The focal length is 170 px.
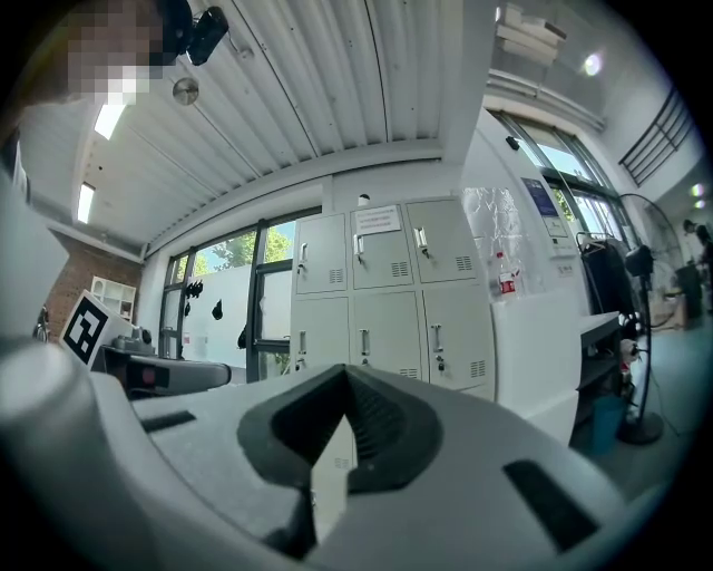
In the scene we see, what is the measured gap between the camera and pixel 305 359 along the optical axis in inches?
28.49

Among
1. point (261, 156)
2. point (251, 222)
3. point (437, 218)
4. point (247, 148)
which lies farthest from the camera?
point (251, 222)

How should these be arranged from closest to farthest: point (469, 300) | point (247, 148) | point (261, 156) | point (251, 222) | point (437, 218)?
point (469, 300) < point (437, 218) < point (247, 148) < point (261, 156) < point (251, 222)

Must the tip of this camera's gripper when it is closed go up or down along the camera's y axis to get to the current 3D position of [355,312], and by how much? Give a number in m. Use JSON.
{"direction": "down", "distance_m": 0.066}

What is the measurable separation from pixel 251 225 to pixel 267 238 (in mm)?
386

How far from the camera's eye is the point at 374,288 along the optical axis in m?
0.73

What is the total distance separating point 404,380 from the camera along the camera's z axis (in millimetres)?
84

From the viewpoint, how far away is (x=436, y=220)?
73.4 centimetres

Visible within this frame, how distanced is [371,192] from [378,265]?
3.221 ft

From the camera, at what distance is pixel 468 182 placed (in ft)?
3.94

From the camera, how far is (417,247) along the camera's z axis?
2.386 feet

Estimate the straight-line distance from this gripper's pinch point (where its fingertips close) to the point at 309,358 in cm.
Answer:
69.6

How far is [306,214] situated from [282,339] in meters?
1.37

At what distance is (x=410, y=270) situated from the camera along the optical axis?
711mm

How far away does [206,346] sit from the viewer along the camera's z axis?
4.159 ft

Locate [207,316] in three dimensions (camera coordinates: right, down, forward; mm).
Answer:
(-1889, 414, 1874)

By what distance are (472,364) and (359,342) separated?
0.49 meters

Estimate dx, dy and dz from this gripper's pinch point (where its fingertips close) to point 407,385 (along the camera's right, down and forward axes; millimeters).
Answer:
(38, -1, -29)

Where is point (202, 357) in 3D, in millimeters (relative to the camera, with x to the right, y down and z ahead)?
(-1352, 668, 1206)

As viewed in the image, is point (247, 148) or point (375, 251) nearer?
point (375, 251)

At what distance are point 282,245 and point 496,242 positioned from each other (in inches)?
75.00

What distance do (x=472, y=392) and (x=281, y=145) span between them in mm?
2274

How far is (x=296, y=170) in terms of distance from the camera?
1.52 metres

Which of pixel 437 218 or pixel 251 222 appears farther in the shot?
pixel 251 222

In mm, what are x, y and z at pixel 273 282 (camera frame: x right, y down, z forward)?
(-800, -30, 1729)

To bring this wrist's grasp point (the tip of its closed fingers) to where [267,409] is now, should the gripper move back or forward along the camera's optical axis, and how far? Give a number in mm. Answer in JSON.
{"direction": "back", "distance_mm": 50}

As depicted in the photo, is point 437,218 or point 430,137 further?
point 430,137
